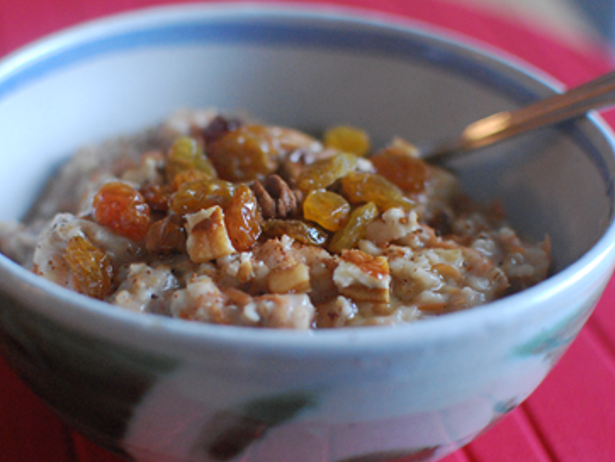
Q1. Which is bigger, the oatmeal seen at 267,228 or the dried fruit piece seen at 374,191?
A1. The oatmeal

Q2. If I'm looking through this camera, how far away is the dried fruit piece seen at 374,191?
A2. Approximately 0.204 m

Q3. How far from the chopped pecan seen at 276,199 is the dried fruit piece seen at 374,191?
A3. Approximately 0.020 m

